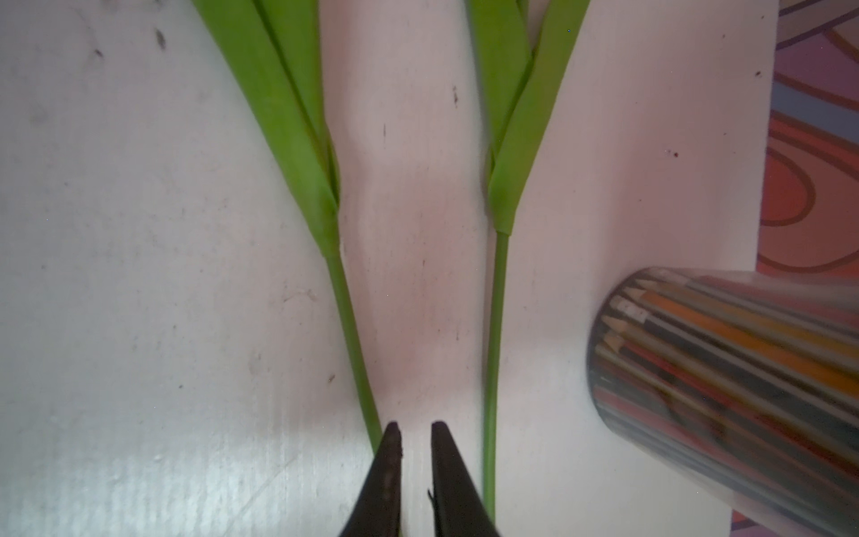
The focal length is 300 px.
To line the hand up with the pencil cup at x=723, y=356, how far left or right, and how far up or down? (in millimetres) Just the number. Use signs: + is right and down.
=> (103, -18)
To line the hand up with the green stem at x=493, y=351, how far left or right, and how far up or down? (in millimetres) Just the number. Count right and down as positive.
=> (32, -3)
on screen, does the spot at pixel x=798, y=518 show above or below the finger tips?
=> below
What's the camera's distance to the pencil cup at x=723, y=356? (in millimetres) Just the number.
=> 101
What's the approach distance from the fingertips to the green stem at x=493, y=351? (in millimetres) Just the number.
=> 35
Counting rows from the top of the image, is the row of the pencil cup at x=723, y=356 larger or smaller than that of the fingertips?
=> smaller
